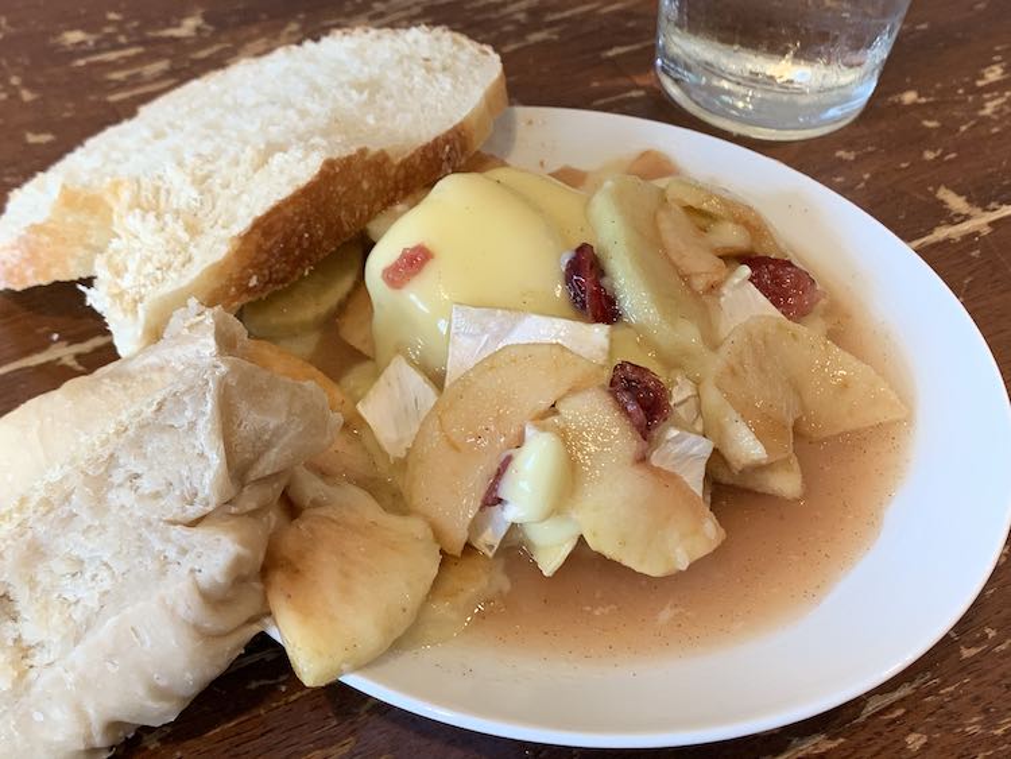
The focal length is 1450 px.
Question: Between the glass base at (x=738, y=124) and the dried cranberry at (x=785, y=285), who has larger size in reality?
Answer: glass base

Question: length the brie cheese wedge at (x=516, y=332) please
Report lengths in cm. Roughly is fine.
Answer: 4

Question: Quick one: the brie cheese wedge at (x=516, y=332) or the glass base at (x=738, y=124), which is farther out from the camera?
Answer: glass base

